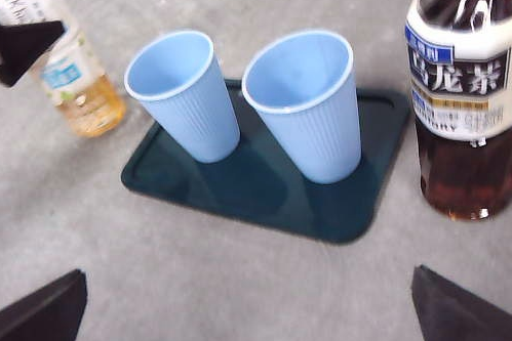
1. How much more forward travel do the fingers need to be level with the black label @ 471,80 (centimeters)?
around 13 cm
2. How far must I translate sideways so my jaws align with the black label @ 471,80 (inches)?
4 in right
